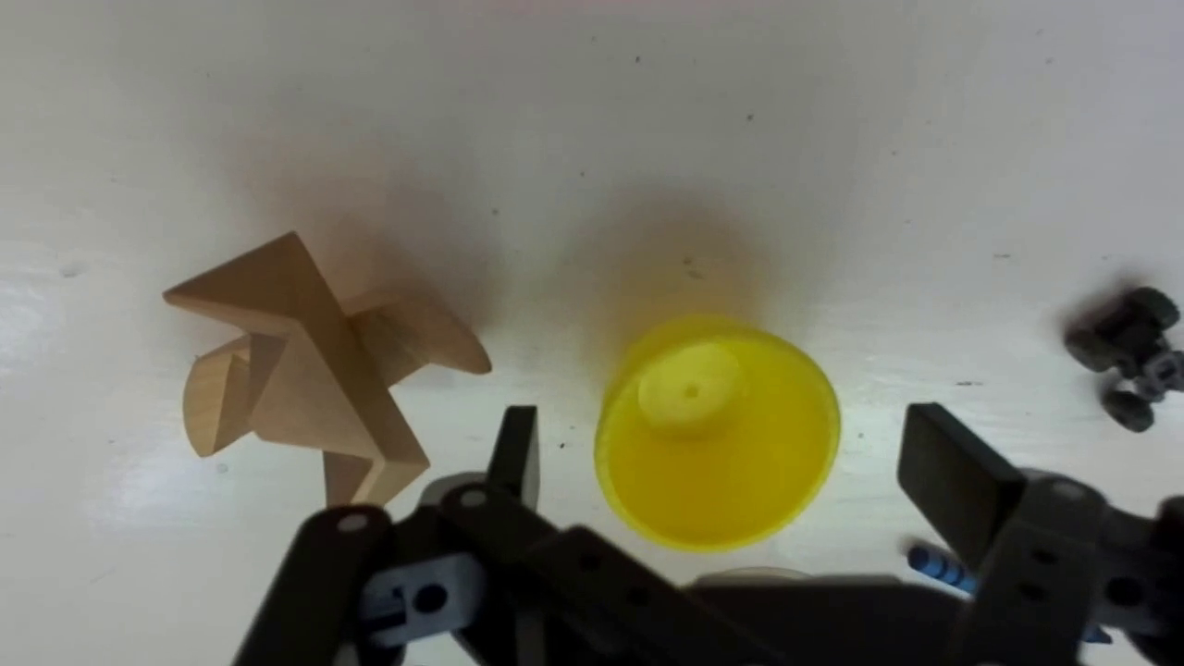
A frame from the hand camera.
Question: Suppose someone pokes the small dark wheeled toy seen at 1120,343 so it slides right in the picture; does it go away from the centre or toward the centre of the frame?
Answer: away from the centre

Question: The small dark wheeled toy seen at 1120,343 would vanish from the frame earliest under a pan in which direction, left or right?
Answer: left

